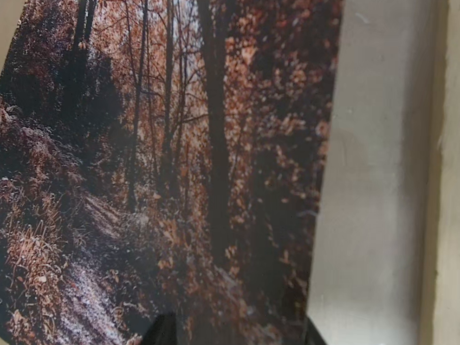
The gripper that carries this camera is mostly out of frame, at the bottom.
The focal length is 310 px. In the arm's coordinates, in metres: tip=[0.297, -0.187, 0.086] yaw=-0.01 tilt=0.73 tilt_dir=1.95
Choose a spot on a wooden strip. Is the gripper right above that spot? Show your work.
Wooden strip: at (449, 321)
Spot straight below the gripper: (277, 284)
Error right in the image ≈ 0.076 m
Error up in the image ≈ -0.011 m
Image right, in the arm's axes = (cos(yaw), sin(yaw)) = (cos(-0.01), sin(-0.01)) = (1.000, -0.010)
Image up, in the arm's axes = (-sin(yaw), cos(yaw)) = (0.010, 1.000)
Move = error right · image right + error up · image up = 0.076 · (1.000, -0.010) + (-0.011) · (0.010, 1.000) = (0.076, -0.012) m
Goal = tip + move = (0.297, -0.187) + (0.076, -0.012) = (0.373, -0.199) m
Distance to move = √(0.076² + (-0.012)²) = 0.077 m
Lined up (within 0.02 m)? 0.077 ≥ 0.02, so no
